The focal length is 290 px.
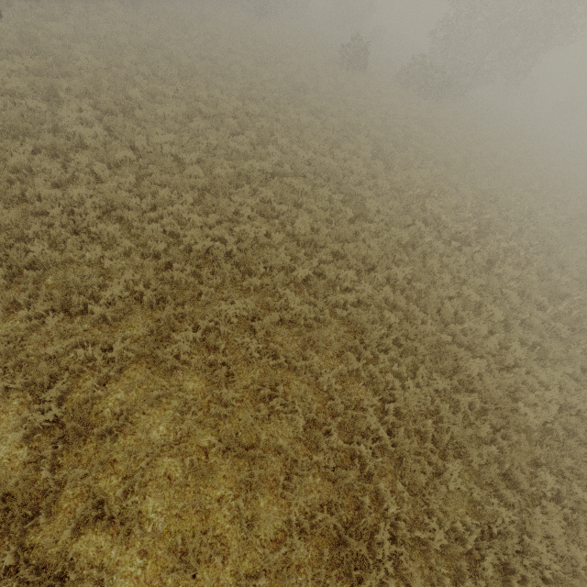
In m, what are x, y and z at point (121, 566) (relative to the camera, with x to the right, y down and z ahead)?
(-2.51, 3.98, 4.28)

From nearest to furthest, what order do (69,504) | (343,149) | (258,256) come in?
(69,504)
(258,256)
(343,149)

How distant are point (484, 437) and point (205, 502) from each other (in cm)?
652

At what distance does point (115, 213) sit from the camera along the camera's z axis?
8242 millimetres

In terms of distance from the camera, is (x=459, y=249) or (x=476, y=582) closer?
(x=476, y=582)

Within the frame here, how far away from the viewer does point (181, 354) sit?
6102mm

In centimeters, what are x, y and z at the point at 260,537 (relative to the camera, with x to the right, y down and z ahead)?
(-56, 408, 490)

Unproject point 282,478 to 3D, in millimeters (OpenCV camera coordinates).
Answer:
(-208, 3360, 5336)

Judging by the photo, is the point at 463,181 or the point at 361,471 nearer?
the point at 361,471

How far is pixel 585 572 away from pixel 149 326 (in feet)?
33.7

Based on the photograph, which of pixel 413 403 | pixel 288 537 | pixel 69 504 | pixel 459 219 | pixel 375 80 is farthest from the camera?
pixel 375 80

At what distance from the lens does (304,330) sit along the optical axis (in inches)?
279

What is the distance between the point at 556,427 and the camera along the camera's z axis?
7.69 metres

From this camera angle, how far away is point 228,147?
41.1ft

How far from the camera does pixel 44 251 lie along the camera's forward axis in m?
6.62

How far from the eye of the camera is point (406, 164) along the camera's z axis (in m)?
16.6

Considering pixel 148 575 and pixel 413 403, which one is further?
pixel 413 403

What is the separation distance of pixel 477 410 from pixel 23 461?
9253 mm

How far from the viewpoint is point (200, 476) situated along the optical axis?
5.20 m

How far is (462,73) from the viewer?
2944 cm

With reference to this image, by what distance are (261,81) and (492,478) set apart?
22.1 m

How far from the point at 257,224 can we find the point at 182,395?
19.1 feet
